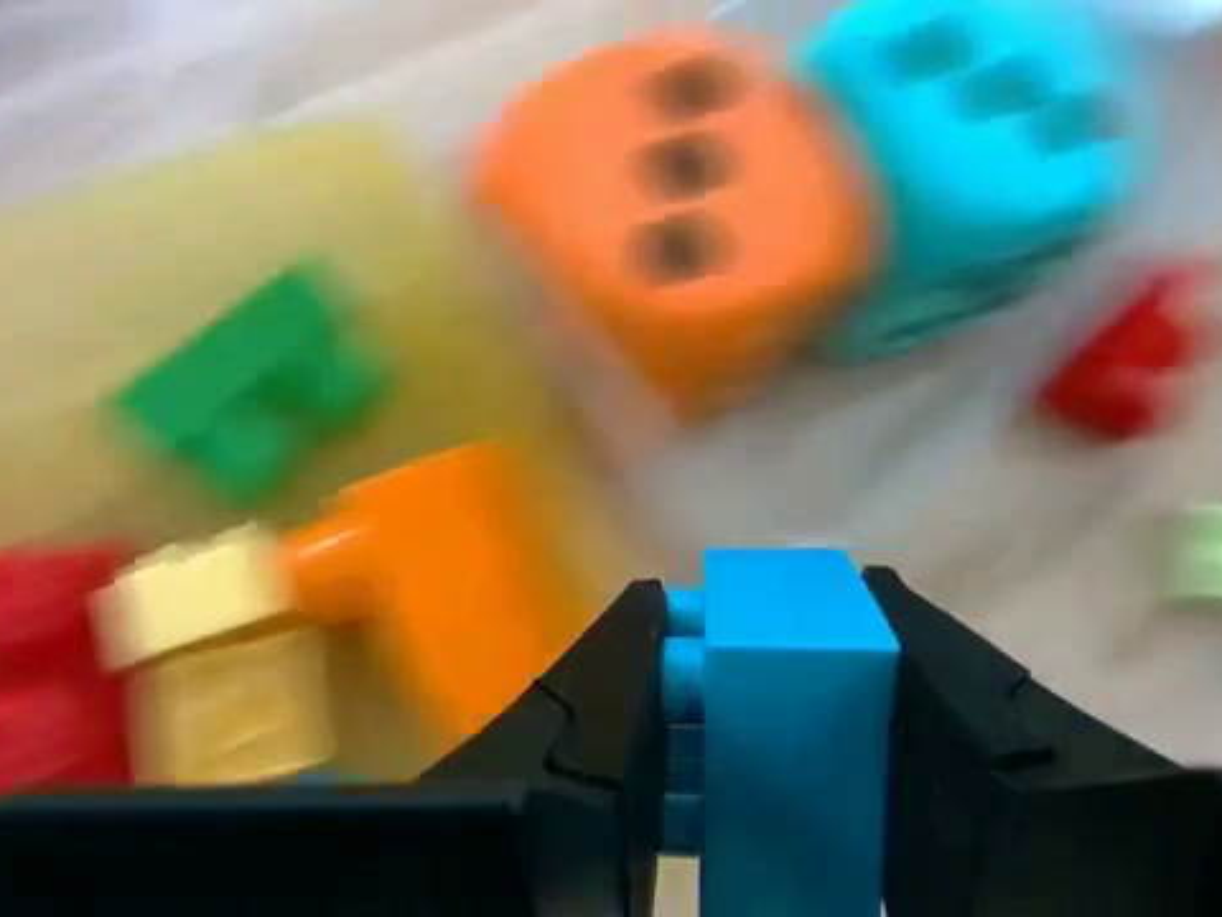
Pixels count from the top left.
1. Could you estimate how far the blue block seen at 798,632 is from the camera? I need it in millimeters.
83 mm
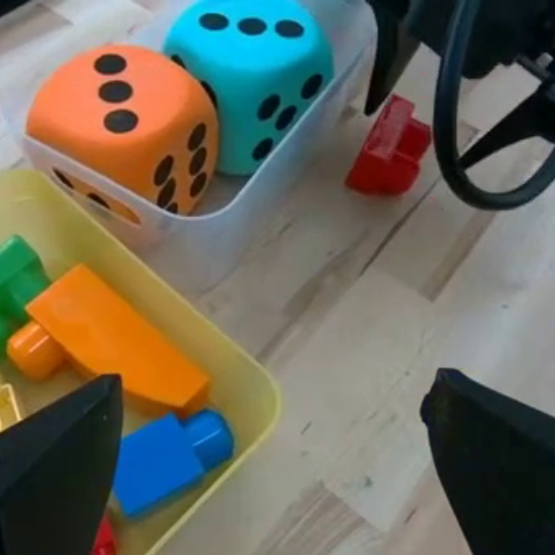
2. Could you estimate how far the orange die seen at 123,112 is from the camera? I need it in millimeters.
263 mm
